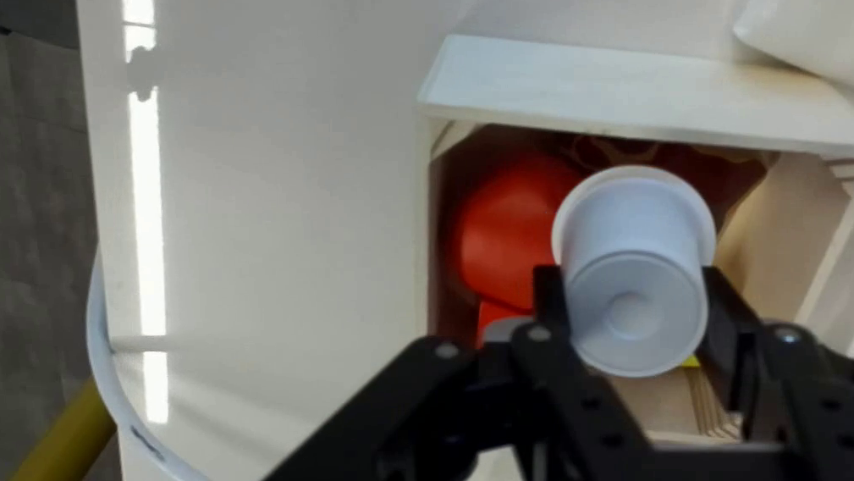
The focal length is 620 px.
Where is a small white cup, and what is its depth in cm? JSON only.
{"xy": [631, 230], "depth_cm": 15.8}
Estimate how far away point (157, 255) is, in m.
0.289
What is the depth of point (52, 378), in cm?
184.9
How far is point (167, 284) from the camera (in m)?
0.300
